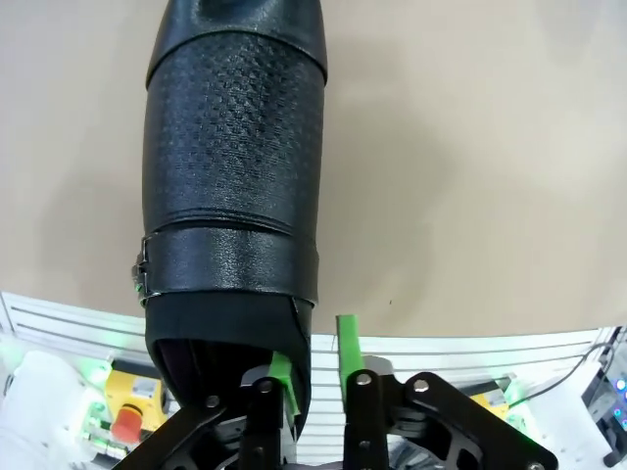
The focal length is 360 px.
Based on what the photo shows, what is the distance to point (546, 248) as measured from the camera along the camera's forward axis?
224 millimetres

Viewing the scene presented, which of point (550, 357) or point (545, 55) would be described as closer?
point (545, 55)

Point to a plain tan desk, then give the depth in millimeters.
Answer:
[471,147], 190 millimeters

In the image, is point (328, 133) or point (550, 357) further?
point (550, 357)

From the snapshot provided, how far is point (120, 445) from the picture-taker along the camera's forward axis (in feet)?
1.409

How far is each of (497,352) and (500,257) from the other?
30.5cm

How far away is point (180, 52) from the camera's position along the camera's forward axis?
12.1 cm

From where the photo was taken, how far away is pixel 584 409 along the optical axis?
16.64 inches

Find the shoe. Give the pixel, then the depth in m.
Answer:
(230, 196), 0.122 m

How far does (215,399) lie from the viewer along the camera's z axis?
0.324 feet

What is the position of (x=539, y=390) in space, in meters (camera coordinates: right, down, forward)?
(0.376, 0.251, 0.481)

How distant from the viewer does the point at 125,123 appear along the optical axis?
0.171 meters

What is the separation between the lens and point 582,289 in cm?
24.6

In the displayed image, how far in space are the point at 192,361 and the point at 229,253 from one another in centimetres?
5.1

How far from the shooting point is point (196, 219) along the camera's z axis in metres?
0.121

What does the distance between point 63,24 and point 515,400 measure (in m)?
0.704

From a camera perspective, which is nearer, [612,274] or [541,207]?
[541,207]

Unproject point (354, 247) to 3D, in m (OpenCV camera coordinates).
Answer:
(0.023, 0.004, 0.213)

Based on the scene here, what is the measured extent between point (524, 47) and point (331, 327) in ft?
0.724
